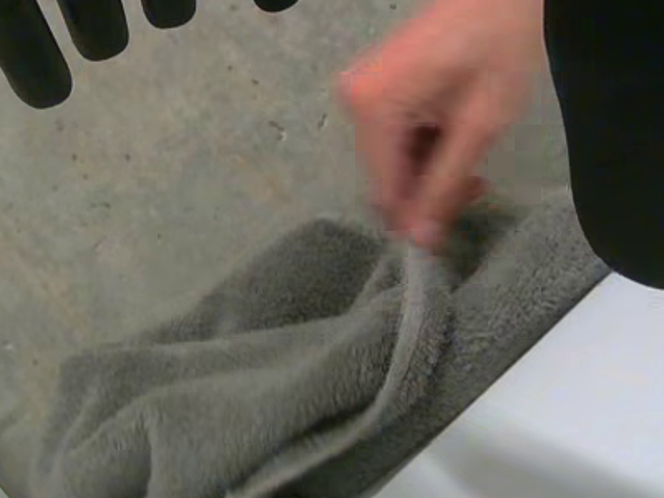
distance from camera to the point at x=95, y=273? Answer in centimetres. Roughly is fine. 43 cm
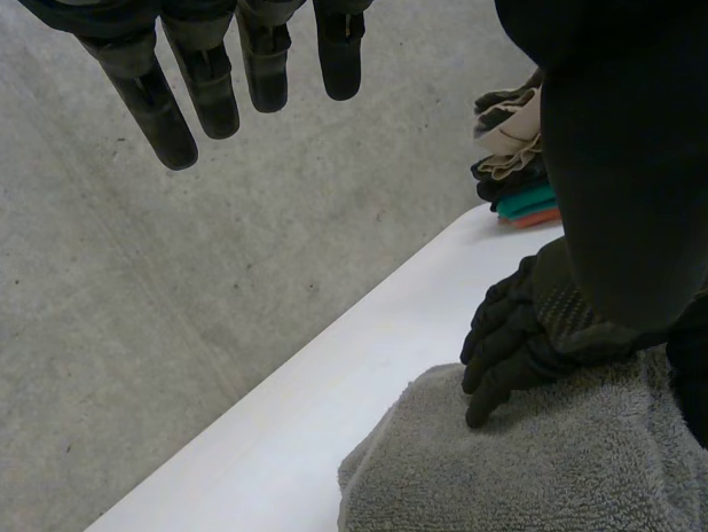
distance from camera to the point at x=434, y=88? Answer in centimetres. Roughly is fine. 100 cm
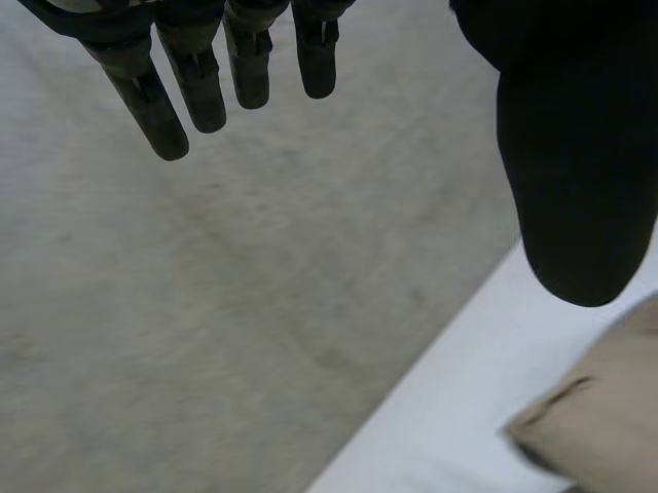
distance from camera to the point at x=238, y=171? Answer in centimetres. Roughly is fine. 64 cm
